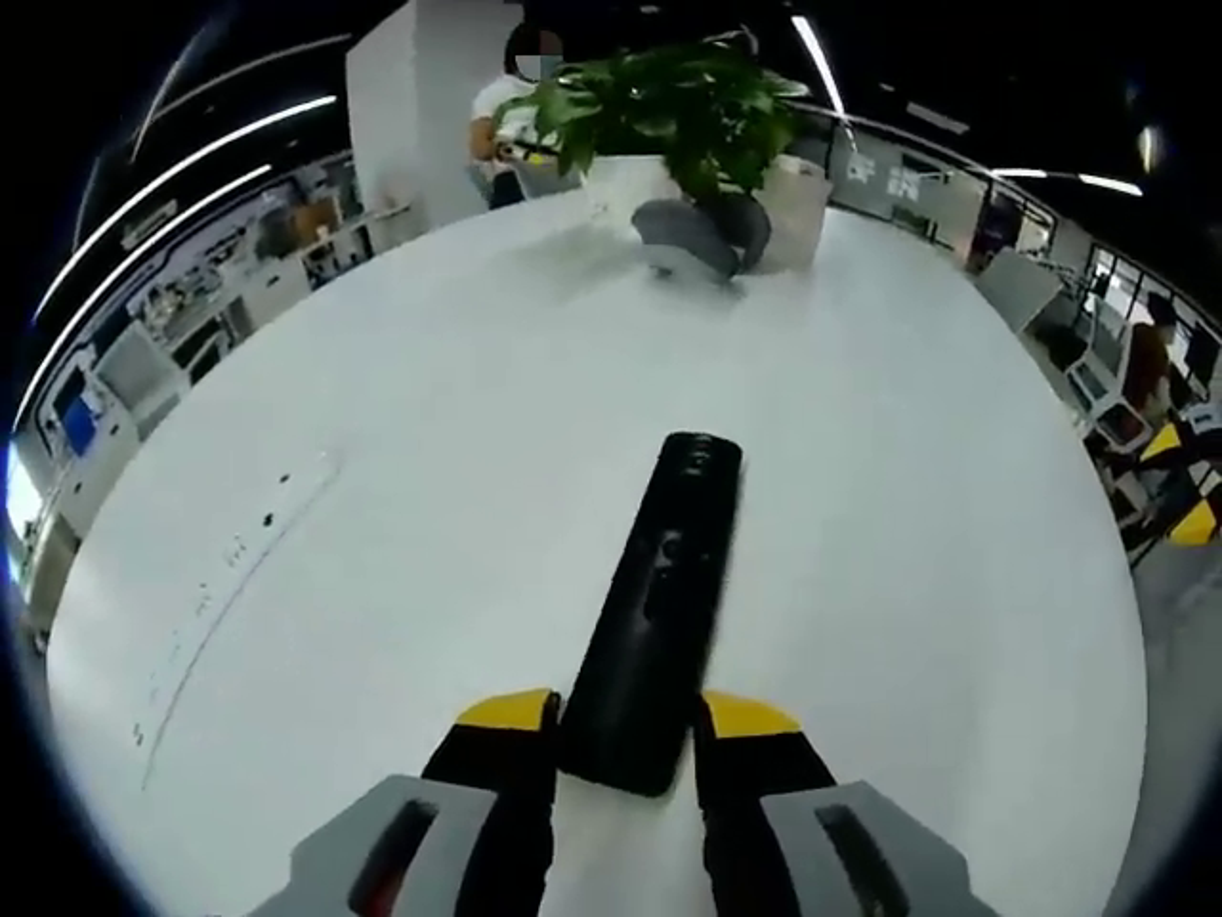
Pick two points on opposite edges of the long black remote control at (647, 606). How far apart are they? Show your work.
True size: about 3.9 cm
Edge pixels: (609, 594), (711, 628)
Size in the image = sqrt((711 - 609)^2 + (628 - 594)^2) = 108 px
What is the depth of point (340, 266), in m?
2.004
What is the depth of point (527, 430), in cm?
22.6
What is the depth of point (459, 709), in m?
0.128
